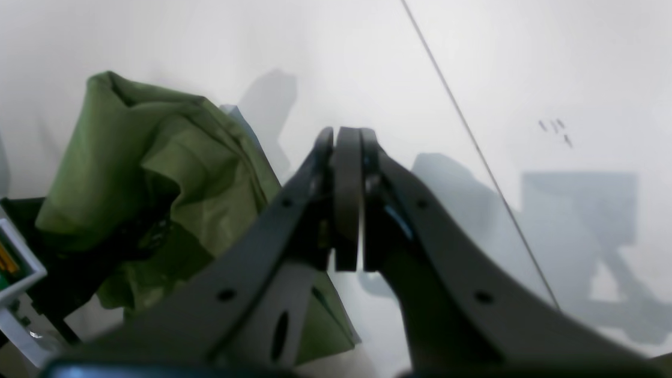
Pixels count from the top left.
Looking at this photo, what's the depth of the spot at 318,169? 96 millimetres.
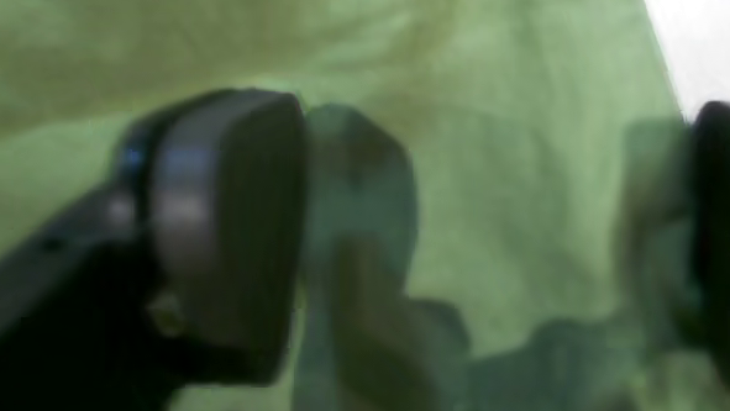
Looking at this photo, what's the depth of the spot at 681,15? 96 millimetres.
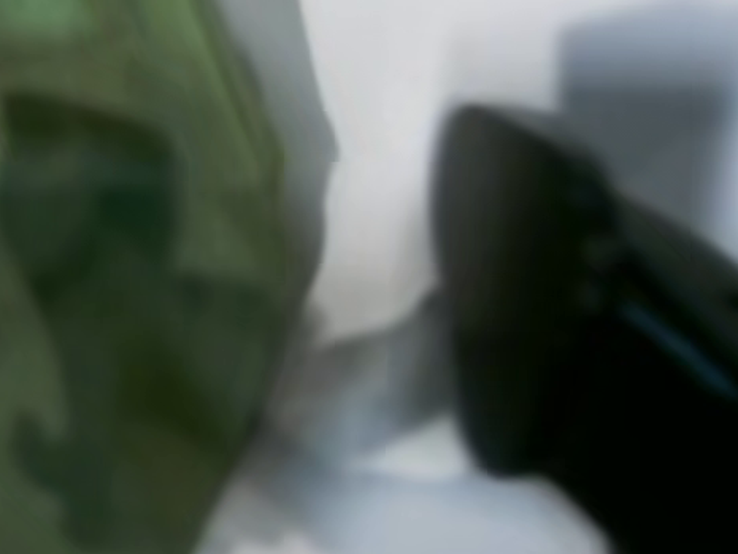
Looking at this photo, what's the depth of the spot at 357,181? 117 millimetres.
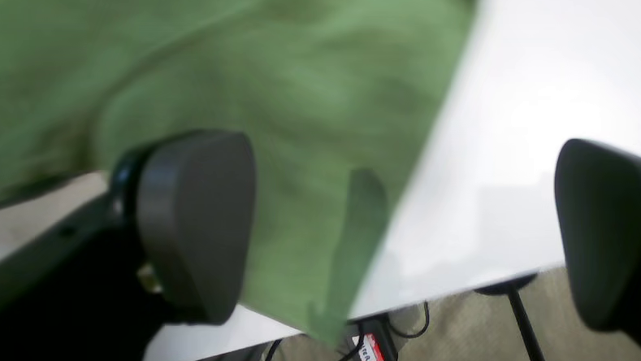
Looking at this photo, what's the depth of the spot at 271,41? 206 millimetres.
